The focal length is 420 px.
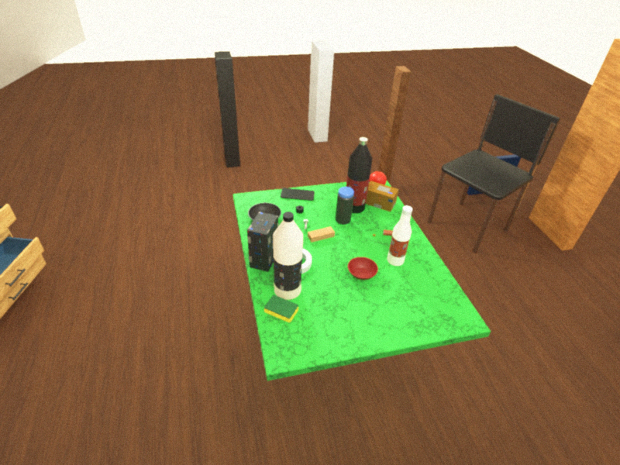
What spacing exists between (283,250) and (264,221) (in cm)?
20.3

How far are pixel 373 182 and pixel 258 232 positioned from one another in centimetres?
64.1

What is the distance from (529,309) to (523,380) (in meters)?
0.503

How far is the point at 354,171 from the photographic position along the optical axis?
1.599 m

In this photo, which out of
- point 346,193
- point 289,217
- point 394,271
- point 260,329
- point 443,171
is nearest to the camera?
point 289,217

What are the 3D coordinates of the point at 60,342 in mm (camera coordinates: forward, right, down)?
(2146, -1270, 557)

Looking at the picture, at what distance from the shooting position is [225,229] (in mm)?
2876

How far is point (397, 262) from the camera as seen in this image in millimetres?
1485

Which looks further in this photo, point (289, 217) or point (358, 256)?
point (358, 256)

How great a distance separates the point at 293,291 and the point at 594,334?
1.930 m

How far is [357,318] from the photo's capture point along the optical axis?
1310mm

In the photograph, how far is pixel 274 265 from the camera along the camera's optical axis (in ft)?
4.239

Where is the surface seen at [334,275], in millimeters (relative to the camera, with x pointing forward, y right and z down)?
(1448, 84, 147)

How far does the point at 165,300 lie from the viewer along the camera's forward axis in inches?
93.73

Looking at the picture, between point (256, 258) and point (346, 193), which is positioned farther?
point (346, 193)

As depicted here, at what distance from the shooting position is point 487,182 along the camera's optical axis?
2605 mm

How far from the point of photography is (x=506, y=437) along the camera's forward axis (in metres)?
1.868
